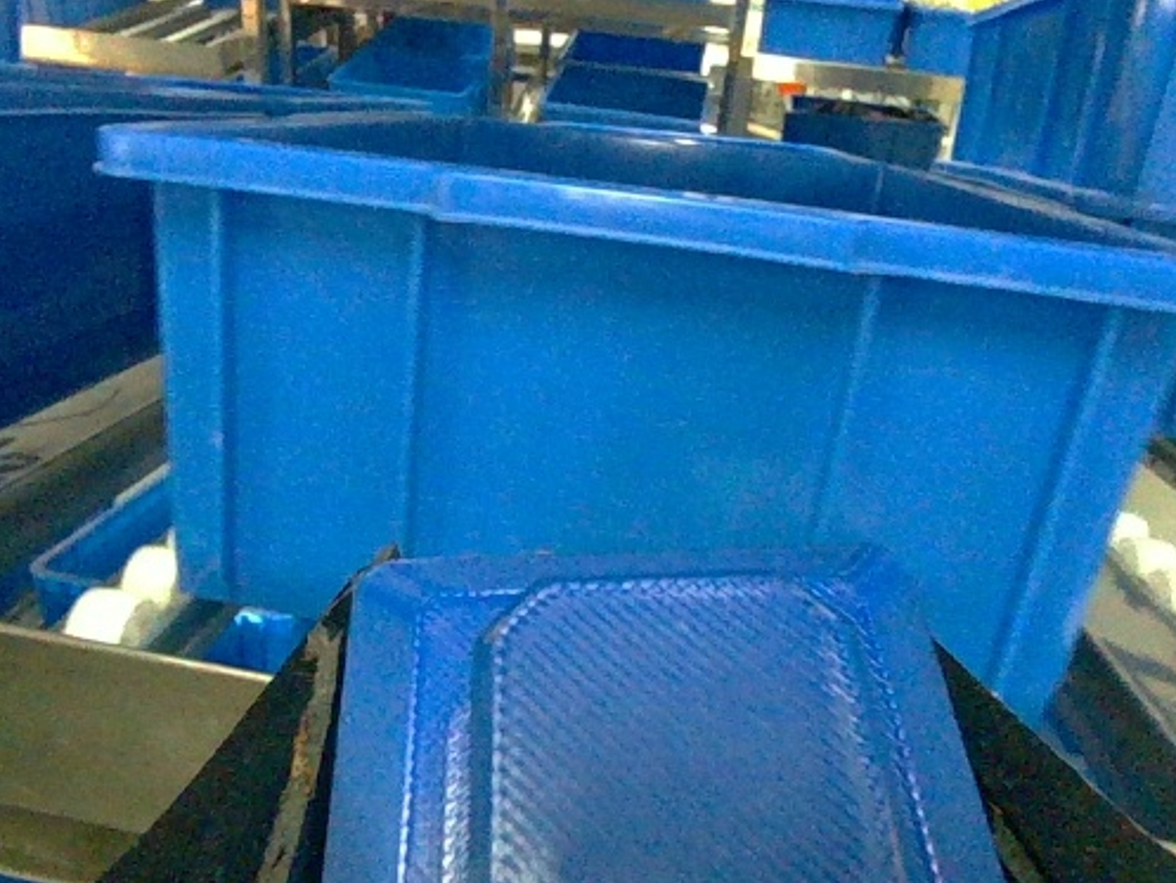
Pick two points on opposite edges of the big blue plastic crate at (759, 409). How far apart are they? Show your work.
Real size: about 30.3 cm
Edges: (165, 327), (1137, 462)
Size in the image = sqrt((1137 - 165)^2 + (462 - 327)^2) = 981 px
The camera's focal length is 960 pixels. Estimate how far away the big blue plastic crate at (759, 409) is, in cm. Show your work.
Depth = focal length * real size / size in the image = 960 * 30.3 / 981 = 29.7 cm
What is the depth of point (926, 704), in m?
0.07
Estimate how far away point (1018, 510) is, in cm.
29.0
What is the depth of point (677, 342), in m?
0.28
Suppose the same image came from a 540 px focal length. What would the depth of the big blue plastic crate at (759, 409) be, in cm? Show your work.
Depth = focal length * real size / size in the image = 540 * 30.3 / 981 = 16.7 cm
